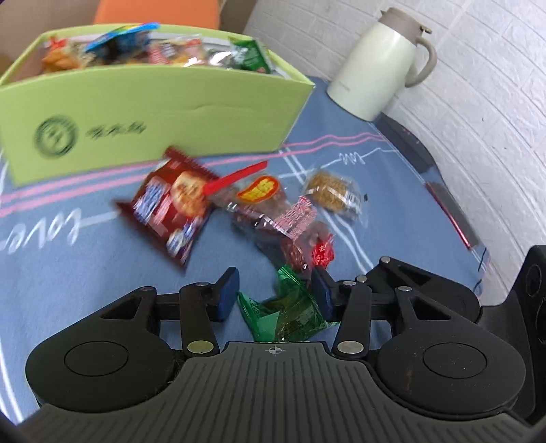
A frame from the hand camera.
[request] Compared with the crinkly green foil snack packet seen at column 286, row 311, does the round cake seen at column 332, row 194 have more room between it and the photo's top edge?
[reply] no
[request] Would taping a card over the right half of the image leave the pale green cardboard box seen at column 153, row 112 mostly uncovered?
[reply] yes
